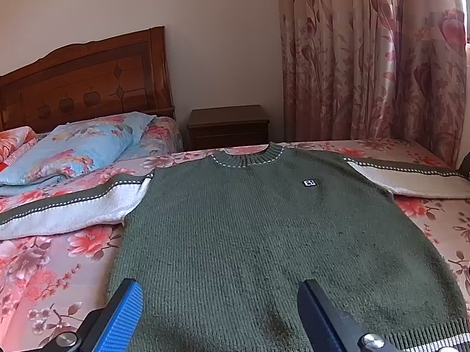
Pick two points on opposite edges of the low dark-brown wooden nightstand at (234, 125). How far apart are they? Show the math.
Real size ≈ 46.4 cm
Opposite edges: (187, 130), (268, 123)
Size in the image = √((268 - 187)² + (130 - 123)²) = 81 px
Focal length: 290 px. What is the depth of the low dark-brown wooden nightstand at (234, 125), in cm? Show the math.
Distance from the camera = focal length · real size / size in the image = 290 · 46.4 / 81 = 166.1 cm
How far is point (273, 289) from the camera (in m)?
0.285
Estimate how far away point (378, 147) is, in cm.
61.5
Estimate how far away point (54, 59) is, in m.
1.560
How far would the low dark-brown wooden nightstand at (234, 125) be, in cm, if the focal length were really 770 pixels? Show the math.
Distance from the camera = focal length · real size / size in the image = 770 · 46.4 / 81 = 441.1 cm
